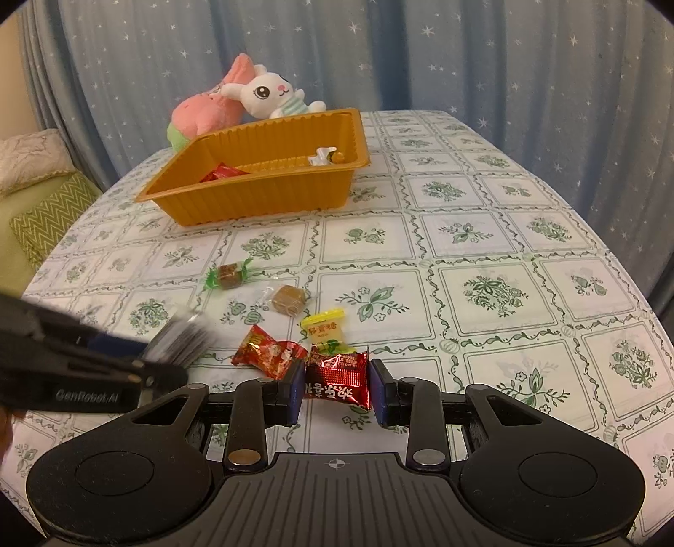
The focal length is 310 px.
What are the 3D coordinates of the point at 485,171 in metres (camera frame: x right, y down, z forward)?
(0.206, -0.166, 0.382)

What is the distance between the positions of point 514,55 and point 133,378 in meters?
0.933

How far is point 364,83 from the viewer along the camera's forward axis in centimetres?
63.9

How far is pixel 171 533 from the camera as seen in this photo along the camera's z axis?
3.4 cm

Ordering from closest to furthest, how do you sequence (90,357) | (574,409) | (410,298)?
(90,357) < (574,409) < (410,298)

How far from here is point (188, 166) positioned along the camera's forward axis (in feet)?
1.336

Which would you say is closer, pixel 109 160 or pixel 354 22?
pixel 354 22

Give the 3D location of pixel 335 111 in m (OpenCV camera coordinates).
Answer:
(-0.002, -0.272, 0.422)

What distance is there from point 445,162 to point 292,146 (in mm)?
232

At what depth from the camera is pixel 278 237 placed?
31.9 cm

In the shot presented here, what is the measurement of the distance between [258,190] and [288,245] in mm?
71

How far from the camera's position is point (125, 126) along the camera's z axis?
94.2 cm

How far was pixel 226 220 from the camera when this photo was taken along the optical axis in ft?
1.180

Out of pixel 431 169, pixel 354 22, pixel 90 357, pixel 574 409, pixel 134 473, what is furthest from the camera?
pixel 354 22

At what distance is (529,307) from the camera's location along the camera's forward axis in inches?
8.39

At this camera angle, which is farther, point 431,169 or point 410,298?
point 431,169

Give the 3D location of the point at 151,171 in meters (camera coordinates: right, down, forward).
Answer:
(-0.415, -0.270, 0.583)

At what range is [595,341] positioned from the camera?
179 mm

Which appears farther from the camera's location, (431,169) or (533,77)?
(533,77)

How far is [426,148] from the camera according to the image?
0.456 m

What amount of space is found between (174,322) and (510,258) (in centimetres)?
28.8

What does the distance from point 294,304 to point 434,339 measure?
10.5 cm

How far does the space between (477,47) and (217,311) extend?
0.847 meters
